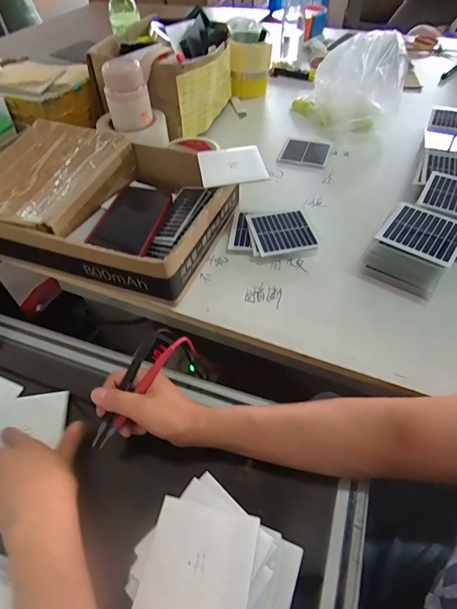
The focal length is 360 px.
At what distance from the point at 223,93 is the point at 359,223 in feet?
1.383

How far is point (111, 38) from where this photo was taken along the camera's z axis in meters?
0.663

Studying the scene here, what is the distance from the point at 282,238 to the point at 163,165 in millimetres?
227

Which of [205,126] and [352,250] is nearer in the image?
[352,250]

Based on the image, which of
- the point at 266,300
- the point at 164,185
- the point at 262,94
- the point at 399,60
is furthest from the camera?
the point at 262,94

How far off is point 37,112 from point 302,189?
0.464 meters

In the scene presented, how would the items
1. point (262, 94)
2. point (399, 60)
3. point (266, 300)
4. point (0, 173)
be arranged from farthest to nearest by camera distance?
point (262, 94) → point (399, 60) → point (0, 173) → point (266, 300)

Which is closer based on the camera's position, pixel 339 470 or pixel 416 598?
pixel 339 470

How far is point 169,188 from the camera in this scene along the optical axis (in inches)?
23.49

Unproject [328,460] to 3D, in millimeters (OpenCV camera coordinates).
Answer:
(97, 151, 353)

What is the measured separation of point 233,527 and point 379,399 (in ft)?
0.595

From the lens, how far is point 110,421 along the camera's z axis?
14.85 inches

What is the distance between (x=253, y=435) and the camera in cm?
36.1

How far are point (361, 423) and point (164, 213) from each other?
1.229 feet

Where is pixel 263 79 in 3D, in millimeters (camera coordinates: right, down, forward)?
(81, -526, 851)

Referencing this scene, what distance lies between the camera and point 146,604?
29.1cm

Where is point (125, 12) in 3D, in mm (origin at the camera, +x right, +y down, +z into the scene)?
(-226, -640, 798)

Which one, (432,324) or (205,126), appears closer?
(432,324)

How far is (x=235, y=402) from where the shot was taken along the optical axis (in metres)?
0.435

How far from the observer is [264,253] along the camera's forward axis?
0.488 metres

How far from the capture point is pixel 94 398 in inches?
14.42

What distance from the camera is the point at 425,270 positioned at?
1.420 feet

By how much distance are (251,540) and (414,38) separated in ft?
4.074
